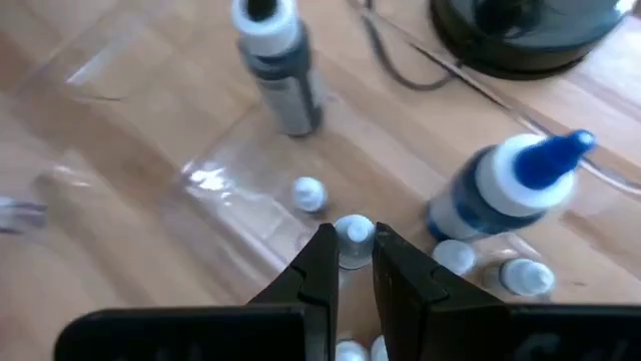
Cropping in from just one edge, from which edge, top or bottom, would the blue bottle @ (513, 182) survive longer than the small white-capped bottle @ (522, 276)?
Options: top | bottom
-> bottom
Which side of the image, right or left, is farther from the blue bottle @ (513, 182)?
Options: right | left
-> left
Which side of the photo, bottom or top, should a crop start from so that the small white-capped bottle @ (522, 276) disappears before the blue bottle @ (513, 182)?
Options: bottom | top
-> bottom
